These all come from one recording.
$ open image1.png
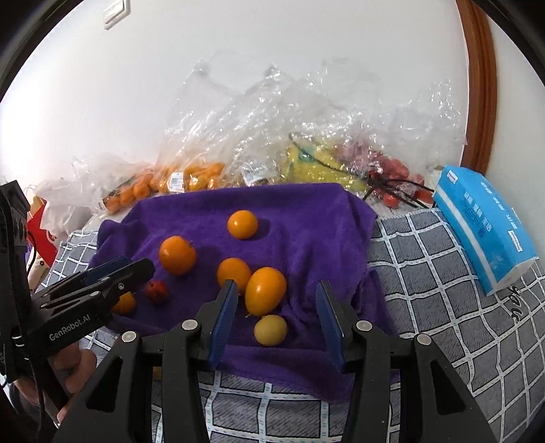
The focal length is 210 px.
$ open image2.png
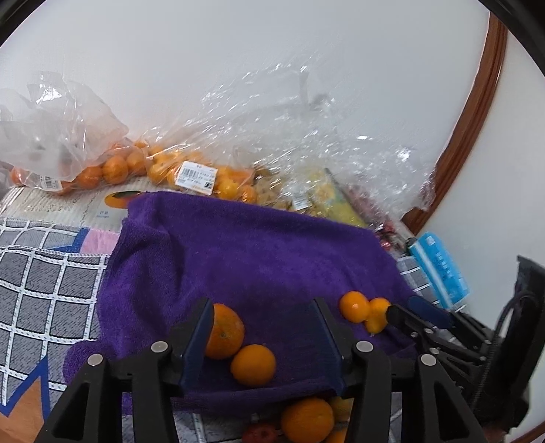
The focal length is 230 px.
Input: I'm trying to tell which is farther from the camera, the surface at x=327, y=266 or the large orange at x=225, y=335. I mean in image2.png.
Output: The surface at x=327, y=266.
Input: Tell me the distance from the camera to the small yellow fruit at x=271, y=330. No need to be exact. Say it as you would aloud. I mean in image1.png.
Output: One hundred forty-one millimetres.
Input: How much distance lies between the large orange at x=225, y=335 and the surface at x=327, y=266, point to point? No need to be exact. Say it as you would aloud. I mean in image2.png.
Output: One hundred eighty-three millimetres.
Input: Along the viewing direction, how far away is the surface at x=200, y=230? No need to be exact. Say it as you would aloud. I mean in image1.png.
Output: Two hundred seventy-one millimetres.
